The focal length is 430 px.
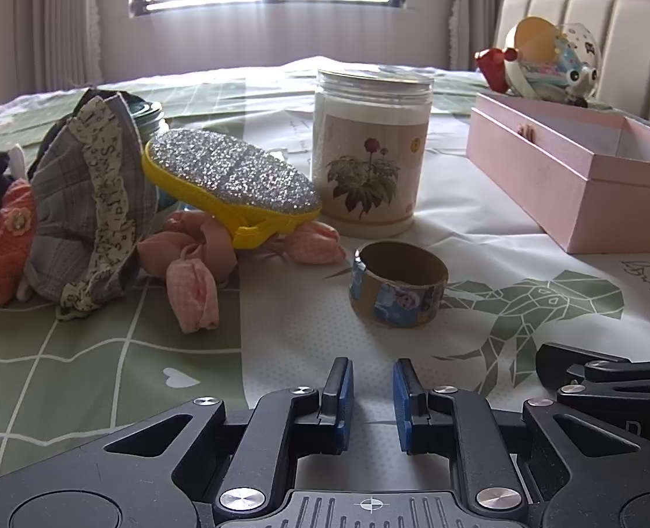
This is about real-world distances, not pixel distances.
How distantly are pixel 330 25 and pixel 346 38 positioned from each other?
108mm

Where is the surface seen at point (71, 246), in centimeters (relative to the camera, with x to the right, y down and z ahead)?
(-13.7, -0.9, 20.6)

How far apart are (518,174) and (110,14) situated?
2.17 m

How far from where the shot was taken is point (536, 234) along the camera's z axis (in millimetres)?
268

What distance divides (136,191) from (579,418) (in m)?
0.23

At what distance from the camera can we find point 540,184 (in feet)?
0.90

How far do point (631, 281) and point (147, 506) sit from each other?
0.853 feet

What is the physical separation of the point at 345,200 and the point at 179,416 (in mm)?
193

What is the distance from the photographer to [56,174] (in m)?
0.21

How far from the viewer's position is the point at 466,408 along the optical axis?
0.09 meters

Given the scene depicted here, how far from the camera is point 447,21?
1.98 meters

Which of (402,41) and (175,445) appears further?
(402,41)

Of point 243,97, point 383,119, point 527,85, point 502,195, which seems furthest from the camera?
point 527,85

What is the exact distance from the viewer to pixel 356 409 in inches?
5.92

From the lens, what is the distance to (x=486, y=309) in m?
0.20

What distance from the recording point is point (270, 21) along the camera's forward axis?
1.89 m

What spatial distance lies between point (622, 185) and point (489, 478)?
23.7 cm

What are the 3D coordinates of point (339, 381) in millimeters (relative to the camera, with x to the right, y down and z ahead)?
(4, 34, 124)

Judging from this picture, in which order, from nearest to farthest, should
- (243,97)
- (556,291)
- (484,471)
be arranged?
1. (484,471)
2. (556,291)
3. (243,97)

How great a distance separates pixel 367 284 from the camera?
187 mm

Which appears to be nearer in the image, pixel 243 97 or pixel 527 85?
pixel 243 97

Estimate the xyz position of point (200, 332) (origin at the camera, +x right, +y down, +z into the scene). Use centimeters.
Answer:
(-5.5, 2.9, 18.3)

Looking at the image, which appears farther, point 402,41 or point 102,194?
point 402,41
